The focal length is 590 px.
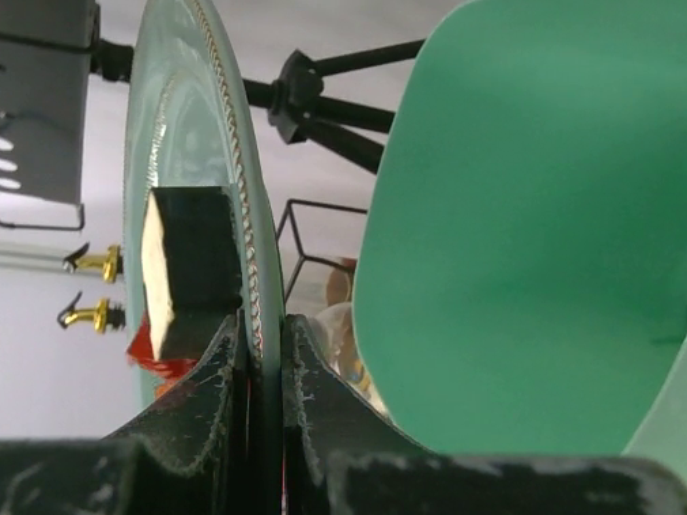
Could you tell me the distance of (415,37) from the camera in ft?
1.89

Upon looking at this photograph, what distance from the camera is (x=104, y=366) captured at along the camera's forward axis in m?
0.88

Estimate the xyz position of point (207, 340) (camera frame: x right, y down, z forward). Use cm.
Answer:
(-3.7, 2.3, 15.8)

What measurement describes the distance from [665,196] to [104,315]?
0.47 metres

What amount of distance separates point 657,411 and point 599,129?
24.2 cm

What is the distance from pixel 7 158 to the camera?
1.436ft

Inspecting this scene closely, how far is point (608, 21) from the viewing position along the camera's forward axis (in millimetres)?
272

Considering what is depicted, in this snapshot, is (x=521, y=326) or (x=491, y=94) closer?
(x=491, y=94)

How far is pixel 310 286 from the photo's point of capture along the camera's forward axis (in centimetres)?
52.8

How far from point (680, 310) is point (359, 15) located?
0.36 metres

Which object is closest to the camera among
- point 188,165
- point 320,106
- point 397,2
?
point 188,165

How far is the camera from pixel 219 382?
9.6 centimetres

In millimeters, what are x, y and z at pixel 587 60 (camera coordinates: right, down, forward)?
(129, -106, 325)

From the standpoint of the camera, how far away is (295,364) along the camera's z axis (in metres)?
0.10

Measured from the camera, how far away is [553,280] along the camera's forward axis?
0.41 m

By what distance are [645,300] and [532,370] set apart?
119 mm

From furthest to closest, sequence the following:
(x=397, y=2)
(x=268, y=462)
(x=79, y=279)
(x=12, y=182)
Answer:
1. (x=79, y=279)
2. (x=397, y=2)
3. (x=12, y=182)
4. (x=268, y=462)

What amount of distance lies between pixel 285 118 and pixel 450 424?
228mm

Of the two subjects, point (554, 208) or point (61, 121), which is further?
point (554, 208)

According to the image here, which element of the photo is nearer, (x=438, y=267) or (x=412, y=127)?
(x=412, y=127)

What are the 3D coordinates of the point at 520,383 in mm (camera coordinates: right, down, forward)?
(105, 76, 368)

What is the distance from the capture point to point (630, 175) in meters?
0.40
